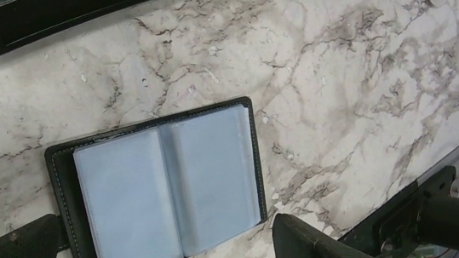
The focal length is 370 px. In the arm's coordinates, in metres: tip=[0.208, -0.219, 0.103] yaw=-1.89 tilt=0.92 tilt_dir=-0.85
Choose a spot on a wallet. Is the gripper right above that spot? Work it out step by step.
Wallet: at (157, 180)
Spot straight below the gripper: (96, 195)
Offset right in the image ≈ 0.044 m
Offset up in the image ≈ 0.005 m
Image right, in the arm's axes = (cos(yaw), sin(yaw)) = (cos(-1.89), sin(-1.89)) = (-0.314, -0.949)
Image up, in the arm's axes = (-sin(yaw), cos(yaw)) = (0.949, -0.314)
Move = offset right × image right + offset up × image up = 0.044 × (-0.314, -0.949) + 0.005 × (0.949, -0.314) = (-0.009, -0.043) m
New position = tip + move = (0.208, -0.219) + (-0.009, -0.043) = (0.199, -0.262) m
Distance to move = √((-0.009)² + (-0.043)²) = 0.044 m
Lined up (within 0.02 m)? 0.044 ≥ 0.02, so no
